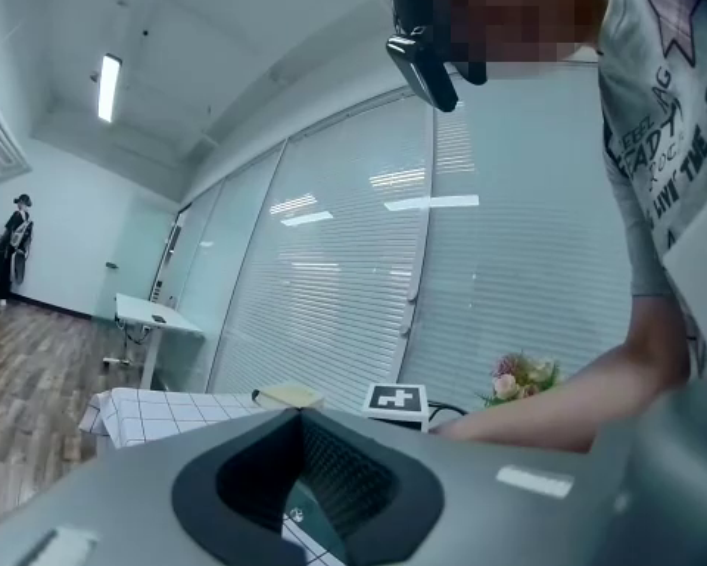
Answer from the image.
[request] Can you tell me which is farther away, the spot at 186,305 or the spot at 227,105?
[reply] the spot at 227,105
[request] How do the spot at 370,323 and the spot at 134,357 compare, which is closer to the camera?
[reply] the spot at 370,323
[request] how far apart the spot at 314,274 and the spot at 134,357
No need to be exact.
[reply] about 8 ft
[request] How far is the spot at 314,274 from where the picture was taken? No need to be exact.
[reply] about 3 ft
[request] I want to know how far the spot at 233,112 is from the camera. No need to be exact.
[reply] about 8 ft
